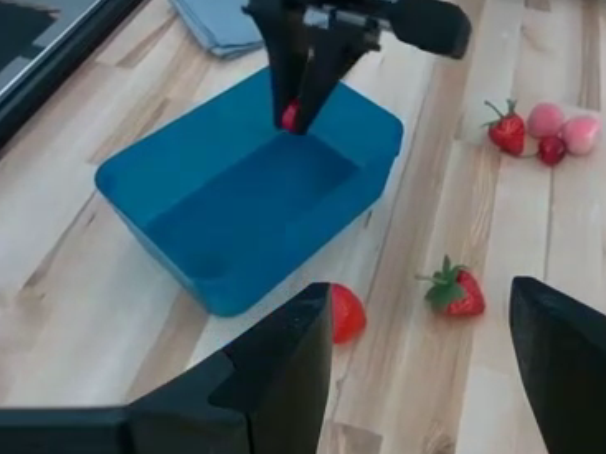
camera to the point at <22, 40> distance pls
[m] 1.918
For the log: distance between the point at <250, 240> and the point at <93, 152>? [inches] 6.4
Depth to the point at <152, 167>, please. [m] 0.396
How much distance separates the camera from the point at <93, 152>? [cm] 46.5
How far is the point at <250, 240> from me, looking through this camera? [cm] 40.8
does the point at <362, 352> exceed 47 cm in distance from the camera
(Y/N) N
